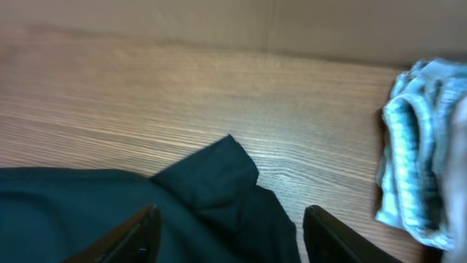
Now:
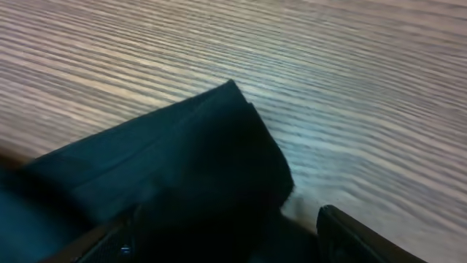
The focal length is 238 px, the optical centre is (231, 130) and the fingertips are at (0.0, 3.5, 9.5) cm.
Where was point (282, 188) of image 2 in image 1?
[254, 177]
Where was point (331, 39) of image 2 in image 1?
[269, 111]
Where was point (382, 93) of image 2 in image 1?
[294, 132]
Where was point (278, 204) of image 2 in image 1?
[254, 183]
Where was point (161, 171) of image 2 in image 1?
[203, 175]
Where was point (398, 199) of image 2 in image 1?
[305, 175]
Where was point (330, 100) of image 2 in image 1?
[272, 137]
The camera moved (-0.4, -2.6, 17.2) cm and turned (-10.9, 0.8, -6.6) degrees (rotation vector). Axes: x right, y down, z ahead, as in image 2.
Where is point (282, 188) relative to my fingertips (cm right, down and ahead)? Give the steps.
Same point in image 1: (254, 177)
Lens distortion: small
Without the rotation = (254, 177) rotated by (10.9, -0.8, 6.6) degrees = (247, 133)
Shift in y = 133 - 188 = -55 px
Pixels from centre = 133 - 130 = 3 px
Depth = (focal length * move down - pixels from centre * move ahead) / shift = (238 * (-2.6) - 3 * 17.2) / (-55) = (-618.8 - 51.6) / (-55) = -670.4 / (-55) = 12.2 cm
Right of the camera = (x - centre x) * depth / focal length = (282 - 231) * 12.2 / 238 = 2.6 cm
Down from the camera = (y - centre y) * depth / focal length = (188 - 130) * 12.2 / 238 = 3.0 cm
Offset = (right, down, depth) - fingertips = (2.6, 3.0, 12.2) - (0.0, 3.5, 9.5) = (2.6, -0.5, 2.7) cm
If I closed now, would that point be between the fingertips? no
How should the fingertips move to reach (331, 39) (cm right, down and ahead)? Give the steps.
Same point in image 1: (269, 111)
Lens distortion: small
Without the rotation = (269, 111) rotated by (10.9, -0.8, 6.6) degrees = (271, 69)
Shift in x = 271 - 331 = -60 px
Pixels from centre = 271 - 231 = 40 px
Depth = (focal length * move right - pixels from centre * move ahead) / shift = (238 * (-0.4) - 40 * 17.2) / (-60) = (-95.2 - 688) / (-60) = -783.2 / (-60) = 13.1 cm
Right of the camera = (x - centre x) * depth / focal length = (331 - 231) * 13.1 / 238 = 5.5 cm
Down from the camera = (y - centre y) * depth / focal length = (39 - 130) * 13.1 / 238 = -5.0 cm
Offset = (right, down, depth) - fingertips = (5.5, -5.0, 13.1) - (0.0, 3.5, 9.5) = (5.5, -8.5, 3.6) cm
If I closed now, would that point be between the fingertips? no
